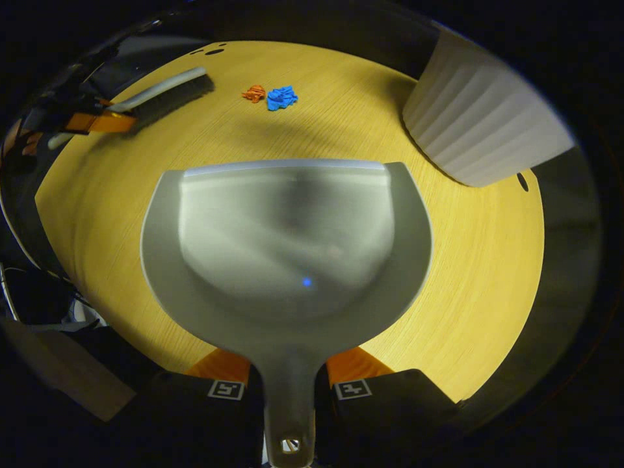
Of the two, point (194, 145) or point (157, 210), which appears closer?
point (157, 210)

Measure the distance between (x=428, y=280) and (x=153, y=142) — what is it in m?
0.39

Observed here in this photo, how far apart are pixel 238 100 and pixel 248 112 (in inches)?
1.60

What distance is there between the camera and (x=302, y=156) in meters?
0.20

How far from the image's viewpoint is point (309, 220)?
0.536 ft

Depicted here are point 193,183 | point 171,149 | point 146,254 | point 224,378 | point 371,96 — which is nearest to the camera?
point 224,378

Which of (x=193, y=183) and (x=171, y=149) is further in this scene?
(x=171, y=149)

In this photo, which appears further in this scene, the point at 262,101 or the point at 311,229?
the point at 262,101

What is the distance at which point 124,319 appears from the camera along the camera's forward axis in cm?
14.4

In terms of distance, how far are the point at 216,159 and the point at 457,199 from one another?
283 millimetres

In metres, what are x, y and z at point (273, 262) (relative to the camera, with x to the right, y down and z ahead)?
(-0.029, 0.025, 0.156)

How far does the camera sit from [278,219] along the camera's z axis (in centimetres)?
16.1

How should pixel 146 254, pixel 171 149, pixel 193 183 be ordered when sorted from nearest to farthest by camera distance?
pixel 146 254 → pixel 193 183 → pixel 171 149

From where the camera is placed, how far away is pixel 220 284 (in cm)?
14.3

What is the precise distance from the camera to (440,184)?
0.21m

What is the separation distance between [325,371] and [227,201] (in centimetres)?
15.1

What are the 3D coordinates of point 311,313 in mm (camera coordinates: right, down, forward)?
(1, 66, 143)

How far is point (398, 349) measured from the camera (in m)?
0.17

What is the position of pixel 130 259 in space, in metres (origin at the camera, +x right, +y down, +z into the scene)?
(-0.198, 0.030, 0.162)

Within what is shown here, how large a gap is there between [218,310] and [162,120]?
31.1 centimetres

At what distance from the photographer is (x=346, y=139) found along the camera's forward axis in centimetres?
21.2

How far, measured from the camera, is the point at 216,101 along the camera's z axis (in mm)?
218

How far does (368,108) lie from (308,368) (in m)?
0.32
